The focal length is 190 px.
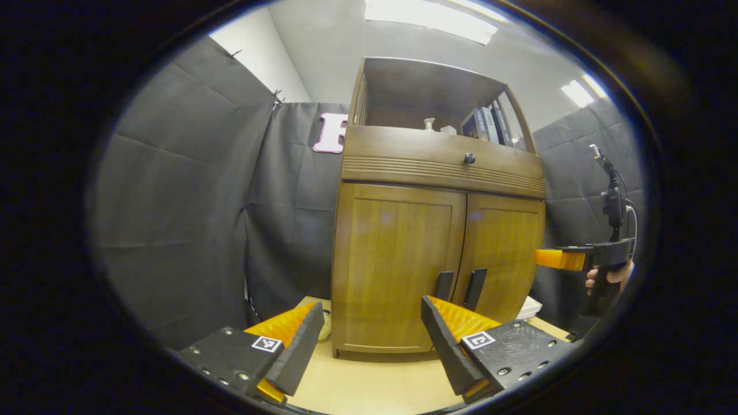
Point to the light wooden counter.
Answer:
(369, 386)

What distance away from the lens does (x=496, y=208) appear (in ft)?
1.20

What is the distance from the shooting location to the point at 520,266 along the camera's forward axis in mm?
359

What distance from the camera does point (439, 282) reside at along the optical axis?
0.36 metres

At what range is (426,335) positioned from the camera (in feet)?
1.18

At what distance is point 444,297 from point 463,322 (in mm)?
325

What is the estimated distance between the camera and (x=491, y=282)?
0.36m

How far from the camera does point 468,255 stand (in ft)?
1.20

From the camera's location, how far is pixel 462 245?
37.1 cm

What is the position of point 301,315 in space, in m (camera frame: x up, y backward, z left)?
(-0.083, -0.102, 0.046)

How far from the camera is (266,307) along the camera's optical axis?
84.5 cm

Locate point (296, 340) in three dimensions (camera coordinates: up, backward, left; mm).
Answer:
(-81, -71, 39)

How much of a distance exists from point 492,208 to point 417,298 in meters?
0.29

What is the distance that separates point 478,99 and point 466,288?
82.7 centimetres
